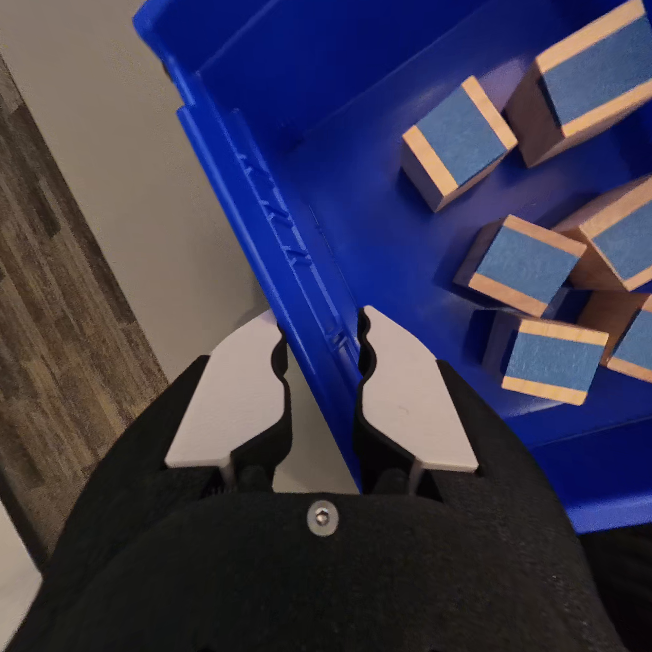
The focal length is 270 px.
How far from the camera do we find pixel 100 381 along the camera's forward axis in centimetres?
127.9

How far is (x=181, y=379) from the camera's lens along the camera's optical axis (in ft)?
0.274

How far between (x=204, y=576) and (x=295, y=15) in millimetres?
182

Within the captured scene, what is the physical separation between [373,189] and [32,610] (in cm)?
20.5

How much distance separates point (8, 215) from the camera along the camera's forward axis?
49.23 inches

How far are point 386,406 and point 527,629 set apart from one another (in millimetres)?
44

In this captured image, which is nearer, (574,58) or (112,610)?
(112,610)

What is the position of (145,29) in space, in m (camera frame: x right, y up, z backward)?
(-0.065, 0.106, -0.098)

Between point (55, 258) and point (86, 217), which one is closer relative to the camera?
point (86, 217)

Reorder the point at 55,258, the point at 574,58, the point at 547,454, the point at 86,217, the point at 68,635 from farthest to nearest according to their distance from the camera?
the point at 55,258, the point at 86,217, the point at 547,454, the point at 574,58, the point at 68,635

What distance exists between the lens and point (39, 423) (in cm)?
144.1

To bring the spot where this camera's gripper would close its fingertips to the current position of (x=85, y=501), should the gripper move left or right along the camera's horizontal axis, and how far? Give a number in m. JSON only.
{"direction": "left", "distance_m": 0.047}

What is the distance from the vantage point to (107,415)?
1.304 meters

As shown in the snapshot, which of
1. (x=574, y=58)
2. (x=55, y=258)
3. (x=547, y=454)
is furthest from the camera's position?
(x=55, y=258)

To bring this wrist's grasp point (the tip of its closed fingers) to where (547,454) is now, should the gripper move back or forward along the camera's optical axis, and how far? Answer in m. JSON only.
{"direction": "forward", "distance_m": 0.025}

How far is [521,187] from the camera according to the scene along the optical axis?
0.520ft

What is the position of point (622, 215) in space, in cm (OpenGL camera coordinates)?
(13.0, 4.9, -12.0)

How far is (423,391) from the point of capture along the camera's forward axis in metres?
0.082

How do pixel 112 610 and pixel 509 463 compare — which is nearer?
pixel 112 610

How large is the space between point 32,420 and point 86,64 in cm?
197.0

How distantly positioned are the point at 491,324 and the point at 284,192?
149mm

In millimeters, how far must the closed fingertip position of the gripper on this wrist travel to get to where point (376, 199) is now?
90

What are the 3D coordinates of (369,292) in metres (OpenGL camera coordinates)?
(0.031, 0.024, -0.192)

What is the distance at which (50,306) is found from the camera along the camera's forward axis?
127.9 centimetres

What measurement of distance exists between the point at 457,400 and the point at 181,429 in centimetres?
7.5

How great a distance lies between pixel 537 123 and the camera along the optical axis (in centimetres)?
13.1

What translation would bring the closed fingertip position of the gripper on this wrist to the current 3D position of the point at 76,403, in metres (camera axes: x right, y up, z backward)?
(-1.222, -0.387, -1.199)
